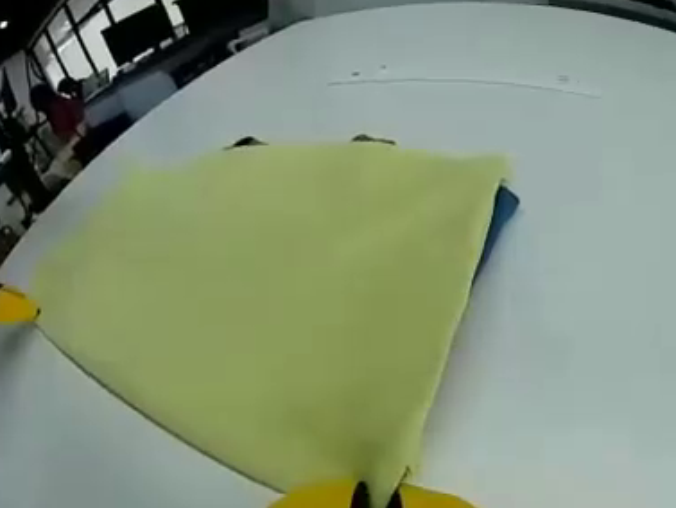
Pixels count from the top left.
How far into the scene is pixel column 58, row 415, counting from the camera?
~7.0 in
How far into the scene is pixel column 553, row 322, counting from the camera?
~5.4 in
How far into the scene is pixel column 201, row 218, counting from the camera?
~10.0 in
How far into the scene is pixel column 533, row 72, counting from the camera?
~12.9 in
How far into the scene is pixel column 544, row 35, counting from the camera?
~17.3 in
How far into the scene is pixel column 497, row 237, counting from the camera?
~6.9 in
